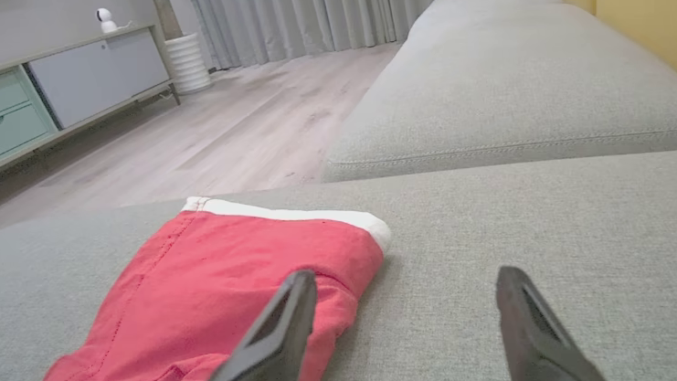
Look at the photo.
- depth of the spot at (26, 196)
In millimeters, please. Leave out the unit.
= 2118
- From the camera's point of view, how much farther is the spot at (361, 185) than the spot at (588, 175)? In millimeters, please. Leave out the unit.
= 96
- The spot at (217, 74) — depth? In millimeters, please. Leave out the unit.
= 4037
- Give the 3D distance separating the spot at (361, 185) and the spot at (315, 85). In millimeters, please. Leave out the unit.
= 2457
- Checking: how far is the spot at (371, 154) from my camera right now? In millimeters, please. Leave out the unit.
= 628
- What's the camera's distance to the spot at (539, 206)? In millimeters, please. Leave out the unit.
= 320
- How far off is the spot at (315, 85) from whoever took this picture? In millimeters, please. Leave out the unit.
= 2825
